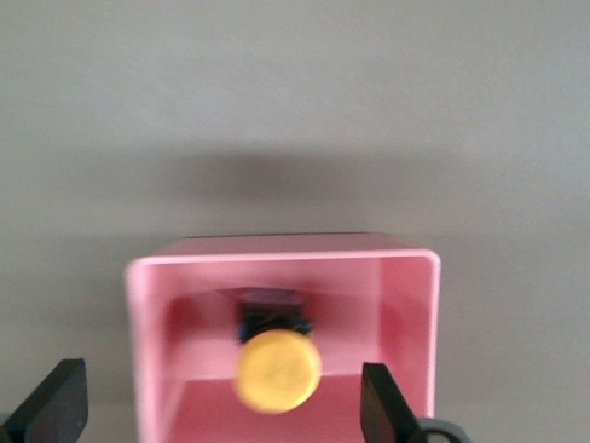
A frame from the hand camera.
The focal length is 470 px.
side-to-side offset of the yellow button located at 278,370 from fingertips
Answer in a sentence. The off-center distance of the yellow button located at 278,370 from the gripper centerline is 0.020 m right.
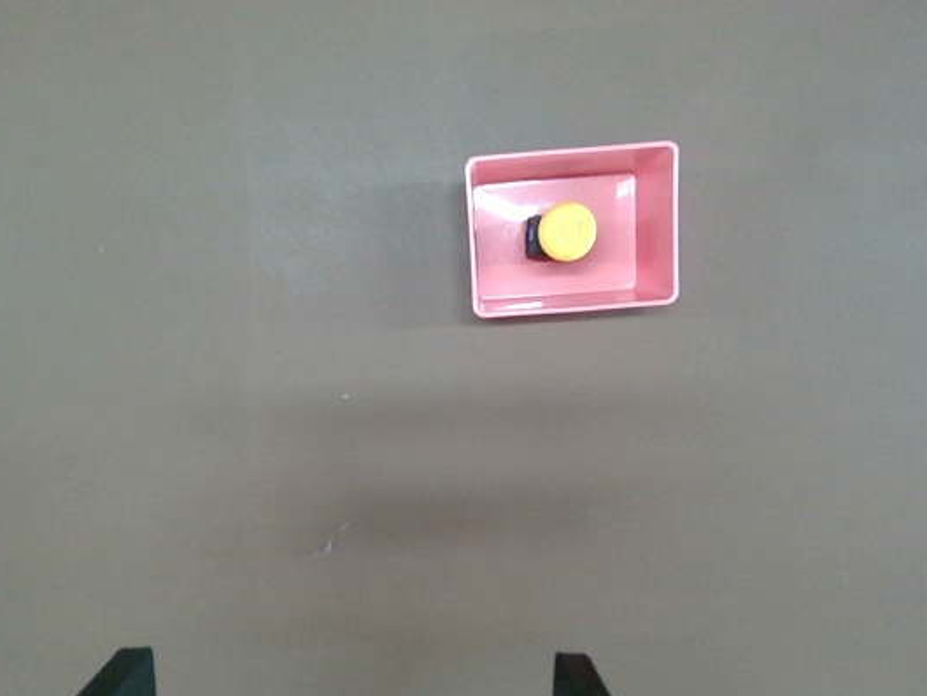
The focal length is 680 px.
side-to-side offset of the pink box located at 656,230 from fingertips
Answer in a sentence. The off-center distance of the pink box located at 656,230 from the gripper centerline is 0.198 m right.
